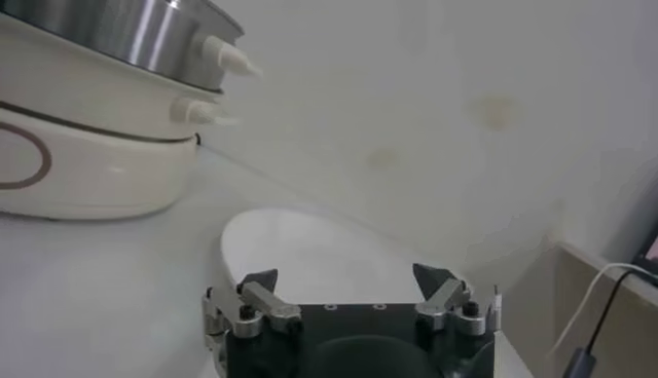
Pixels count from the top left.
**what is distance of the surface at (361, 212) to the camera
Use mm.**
708 mm

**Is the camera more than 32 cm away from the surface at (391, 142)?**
Yes

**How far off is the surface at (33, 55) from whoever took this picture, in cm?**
23 cm

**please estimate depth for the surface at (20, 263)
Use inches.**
9 in

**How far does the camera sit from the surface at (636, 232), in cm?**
67 cm

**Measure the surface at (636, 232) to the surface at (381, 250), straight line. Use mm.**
522 mm

